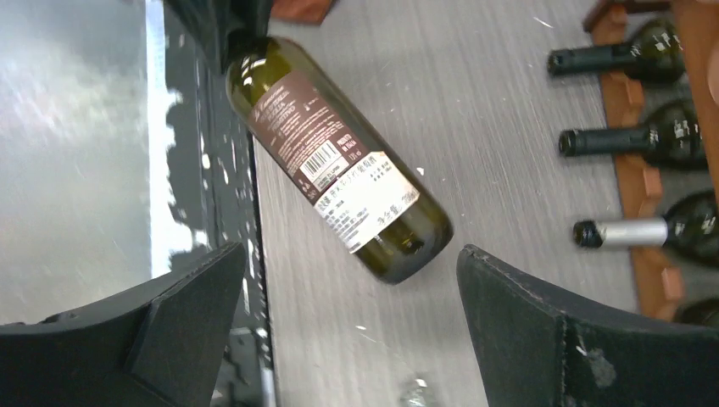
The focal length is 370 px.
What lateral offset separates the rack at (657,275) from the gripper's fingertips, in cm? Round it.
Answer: 28 centimetres to the right to line up with the rack at (657,275).
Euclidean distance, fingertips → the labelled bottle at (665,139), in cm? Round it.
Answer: The gap is 37 centimetres.
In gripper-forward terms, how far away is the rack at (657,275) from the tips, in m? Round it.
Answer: 0.08 metres more.
